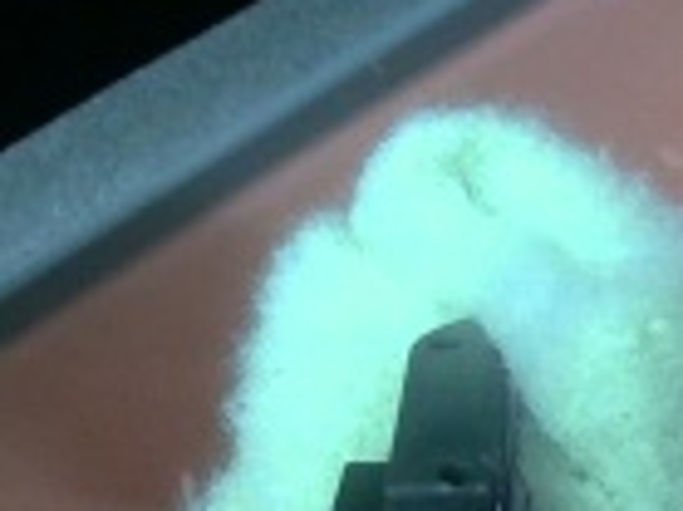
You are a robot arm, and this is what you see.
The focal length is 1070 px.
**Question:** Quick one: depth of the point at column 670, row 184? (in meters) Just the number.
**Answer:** 0.254

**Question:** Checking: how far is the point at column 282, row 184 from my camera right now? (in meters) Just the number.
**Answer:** 0.216

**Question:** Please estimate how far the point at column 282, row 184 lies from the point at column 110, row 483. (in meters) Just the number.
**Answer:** 0.082

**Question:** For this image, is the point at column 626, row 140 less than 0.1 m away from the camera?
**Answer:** No.

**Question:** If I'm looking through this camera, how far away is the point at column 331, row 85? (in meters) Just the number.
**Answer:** 0.210

